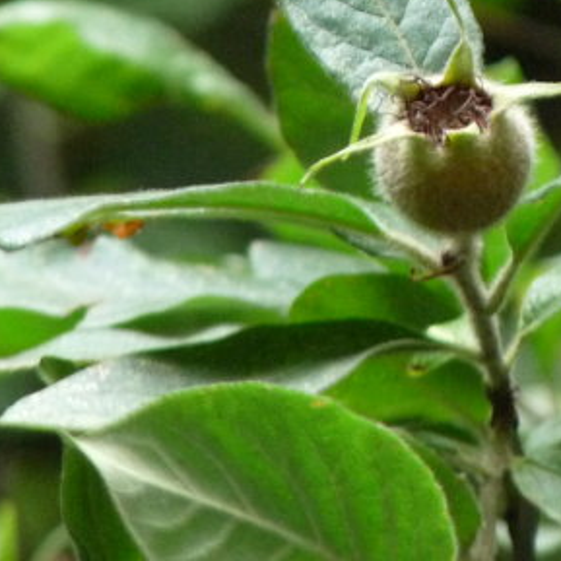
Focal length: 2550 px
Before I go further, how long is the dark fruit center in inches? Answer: 0.5 in
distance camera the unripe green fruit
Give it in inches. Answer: 13.9 in
